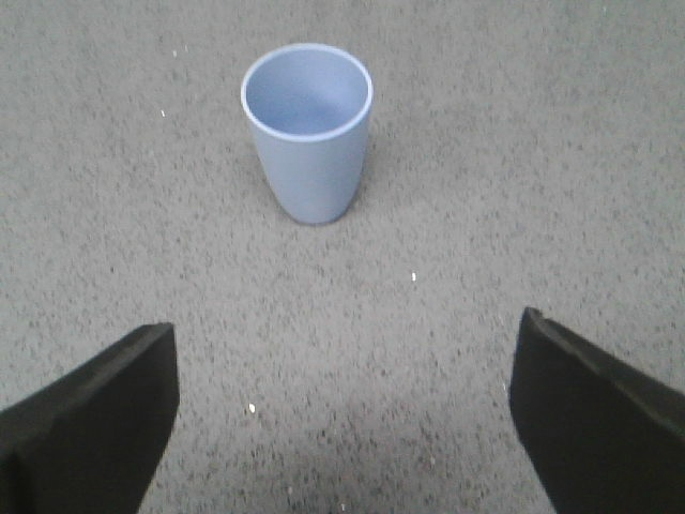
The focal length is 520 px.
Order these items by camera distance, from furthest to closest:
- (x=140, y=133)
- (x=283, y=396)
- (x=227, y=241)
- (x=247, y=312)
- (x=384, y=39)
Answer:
(x=384, y=39) > (x=140, y=133) > (x=227, y=241) > (x=247, y=312) > (x=283, y=396)

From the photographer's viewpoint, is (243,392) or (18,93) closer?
(243,392)

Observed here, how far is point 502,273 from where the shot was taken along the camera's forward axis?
0.36m

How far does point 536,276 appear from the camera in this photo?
1.183ft

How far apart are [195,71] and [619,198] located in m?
0.37

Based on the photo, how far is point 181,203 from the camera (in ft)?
1.30

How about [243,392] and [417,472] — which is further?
[243,392]

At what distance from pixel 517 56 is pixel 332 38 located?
0.17 m

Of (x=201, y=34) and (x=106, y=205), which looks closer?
(x=106, y=205)

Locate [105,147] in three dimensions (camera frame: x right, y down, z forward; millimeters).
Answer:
(-193, -70, 428)

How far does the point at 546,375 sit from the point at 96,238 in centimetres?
35.8

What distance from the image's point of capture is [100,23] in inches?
20.14

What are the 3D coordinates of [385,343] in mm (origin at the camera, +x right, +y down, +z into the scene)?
(27, 70, 336)

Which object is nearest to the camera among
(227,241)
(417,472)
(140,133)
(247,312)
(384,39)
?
(417,472)

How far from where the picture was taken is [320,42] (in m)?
0.49

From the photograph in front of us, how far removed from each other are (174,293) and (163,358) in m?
0.27

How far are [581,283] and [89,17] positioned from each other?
19.74 inches

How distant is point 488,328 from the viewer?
34.1cm

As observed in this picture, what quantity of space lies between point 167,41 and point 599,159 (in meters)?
0.40

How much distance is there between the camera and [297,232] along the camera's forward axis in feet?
1.25

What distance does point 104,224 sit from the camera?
0.39 m

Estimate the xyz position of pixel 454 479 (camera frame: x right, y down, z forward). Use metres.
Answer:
(0.062, 0.137, 0.294)

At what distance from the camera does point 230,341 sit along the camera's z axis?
0.34 metres
